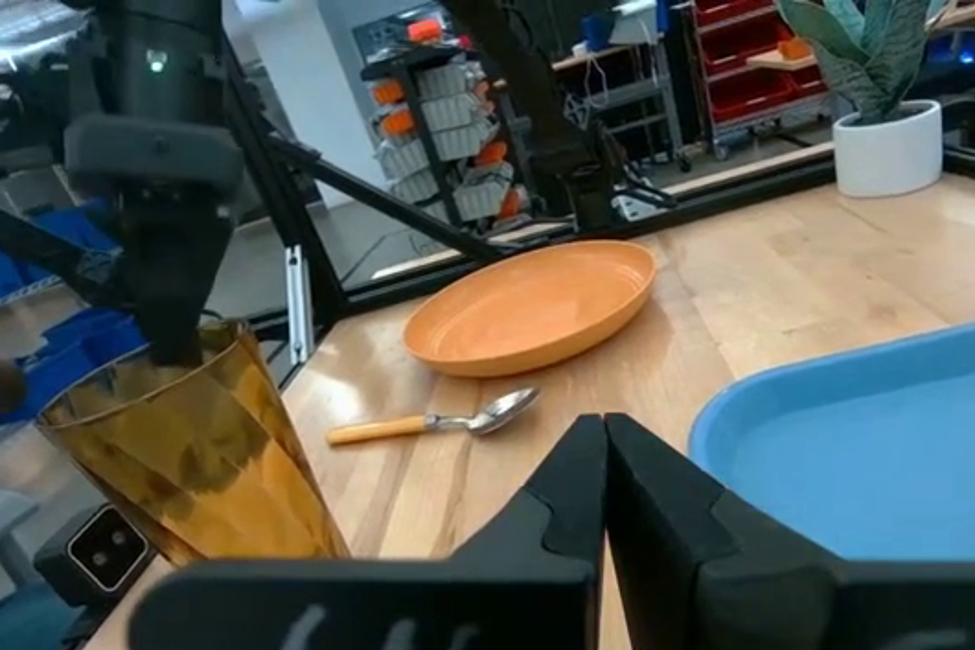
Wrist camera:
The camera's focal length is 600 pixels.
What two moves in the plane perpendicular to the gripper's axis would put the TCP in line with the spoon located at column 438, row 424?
Left: 3.4 inches, down: 6.4 inches.
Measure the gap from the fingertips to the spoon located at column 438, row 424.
Approximately 13.7 inches.
